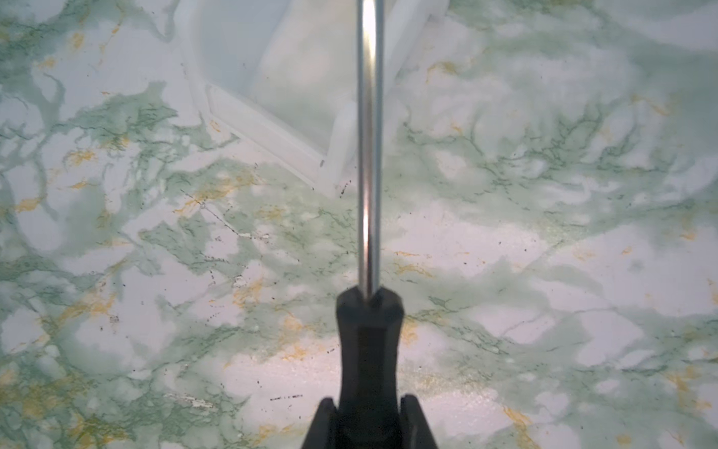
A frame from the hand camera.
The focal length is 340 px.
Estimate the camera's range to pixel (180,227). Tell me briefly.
Estimated at 28.2 centimetres.
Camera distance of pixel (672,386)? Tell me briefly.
Maybe 23.3 centimetres.
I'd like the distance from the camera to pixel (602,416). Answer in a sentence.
The camera is 24.1 centimetres from pixel (602,416).
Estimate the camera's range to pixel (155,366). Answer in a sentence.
Pixel (155,366) sits about 29.1 centimetres away.
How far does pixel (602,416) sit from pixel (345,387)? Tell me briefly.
Around 25.4 centimetres, point to point.
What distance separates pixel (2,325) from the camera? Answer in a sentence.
It's about 31.3 centimetres away.
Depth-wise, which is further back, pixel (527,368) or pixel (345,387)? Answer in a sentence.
Pixel (527,368), it's more distant.
